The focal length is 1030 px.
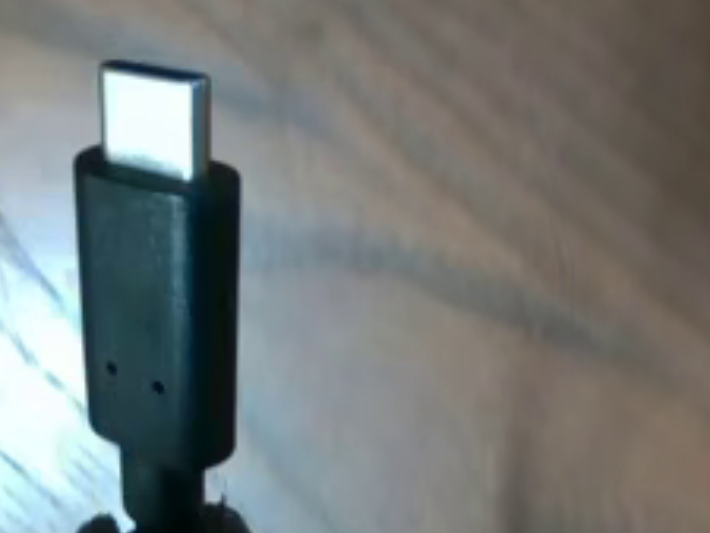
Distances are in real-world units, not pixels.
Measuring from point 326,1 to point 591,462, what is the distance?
0.372ft

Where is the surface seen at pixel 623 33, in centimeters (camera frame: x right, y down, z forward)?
(5.3, -4.7, 22.1)

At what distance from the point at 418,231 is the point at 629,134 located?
0.046m

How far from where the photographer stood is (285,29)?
0.226 m

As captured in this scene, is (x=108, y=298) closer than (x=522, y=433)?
Yes

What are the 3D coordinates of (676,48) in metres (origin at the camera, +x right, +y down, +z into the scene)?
(0.063, -0.044, 0.221)

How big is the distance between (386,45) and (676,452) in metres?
0.104

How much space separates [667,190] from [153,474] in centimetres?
16.1

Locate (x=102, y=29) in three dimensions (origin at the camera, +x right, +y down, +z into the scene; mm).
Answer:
(-58, -55, 229)

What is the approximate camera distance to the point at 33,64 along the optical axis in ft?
0.759

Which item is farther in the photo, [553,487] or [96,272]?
[553,487]

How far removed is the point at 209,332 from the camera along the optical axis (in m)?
0.084

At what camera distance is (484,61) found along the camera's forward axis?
224mm

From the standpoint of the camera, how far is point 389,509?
0.240 m

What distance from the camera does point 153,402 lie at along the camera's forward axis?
86 mm

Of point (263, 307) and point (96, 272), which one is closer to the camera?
point (96, 272)

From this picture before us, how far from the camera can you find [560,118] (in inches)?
8.83

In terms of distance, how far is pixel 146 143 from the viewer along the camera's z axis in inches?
3.17

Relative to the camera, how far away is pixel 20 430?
24.4 cm

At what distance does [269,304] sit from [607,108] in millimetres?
82

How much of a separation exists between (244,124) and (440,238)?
49 millimetres
